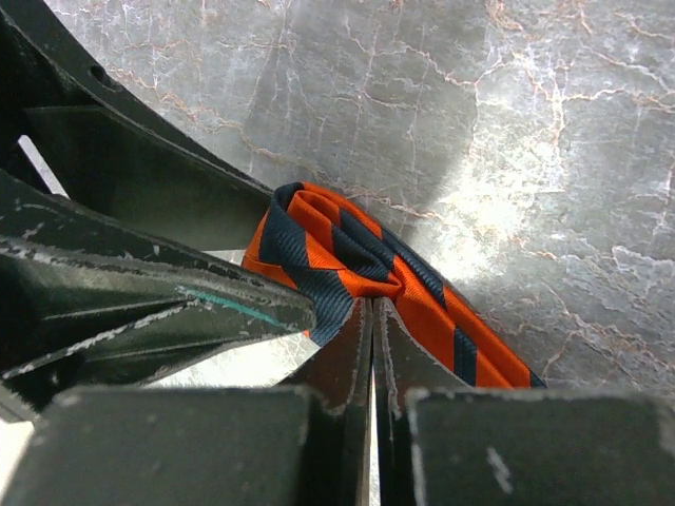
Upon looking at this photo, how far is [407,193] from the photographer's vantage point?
0.148 m

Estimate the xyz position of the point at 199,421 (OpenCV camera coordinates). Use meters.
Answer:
(-0.010, 0.012, 0.033)

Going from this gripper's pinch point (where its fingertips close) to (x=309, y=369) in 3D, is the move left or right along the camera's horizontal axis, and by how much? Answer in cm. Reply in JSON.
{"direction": "left", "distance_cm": 1.7}

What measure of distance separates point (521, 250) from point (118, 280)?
10.9 cm

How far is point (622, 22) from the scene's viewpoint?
0.105 m

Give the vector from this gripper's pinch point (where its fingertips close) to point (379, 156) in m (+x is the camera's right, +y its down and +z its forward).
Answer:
(0.002, -0.050, 0.005)

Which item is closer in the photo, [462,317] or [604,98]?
[604,98]

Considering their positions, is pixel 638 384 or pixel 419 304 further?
pixel 419 304

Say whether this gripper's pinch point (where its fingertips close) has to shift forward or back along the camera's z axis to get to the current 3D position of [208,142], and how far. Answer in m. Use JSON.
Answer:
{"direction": "forward", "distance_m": 0.064}

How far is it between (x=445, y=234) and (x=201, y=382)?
157 millimetres

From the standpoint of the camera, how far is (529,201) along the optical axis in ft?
0.404

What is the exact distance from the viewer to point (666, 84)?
10.0 cm

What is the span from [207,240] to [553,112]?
0.394 ft

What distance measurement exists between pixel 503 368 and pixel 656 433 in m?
0.104

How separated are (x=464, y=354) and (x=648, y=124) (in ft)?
0.251

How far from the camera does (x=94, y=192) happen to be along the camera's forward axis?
150 millimetres

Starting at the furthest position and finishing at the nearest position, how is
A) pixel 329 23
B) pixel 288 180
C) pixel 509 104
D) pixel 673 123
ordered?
pixel 288 180, pixel 329 23, pixel 509 104, pixel 673 123

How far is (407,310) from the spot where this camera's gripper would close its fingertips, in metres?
0.013

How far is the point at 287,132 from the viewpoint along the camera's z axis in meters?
0.181

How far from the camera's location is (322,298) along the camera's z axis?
14.6 cm

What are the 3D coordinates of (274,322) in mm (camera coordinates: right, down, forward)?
(-19, 21, 142)

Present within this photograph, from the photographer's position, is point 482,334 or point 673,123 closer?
point 673,123

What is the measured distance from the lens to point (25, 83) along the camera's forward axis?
128 millimetres

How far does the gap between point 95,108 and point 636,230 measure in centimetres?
14.8

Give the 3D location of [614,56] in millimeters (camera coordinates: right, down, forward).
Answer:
(68, -49, 106)

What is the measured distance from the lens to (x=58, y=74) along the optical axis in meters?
0.127

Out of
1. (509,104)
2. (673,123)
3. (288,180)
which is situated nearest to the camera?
(673,123)
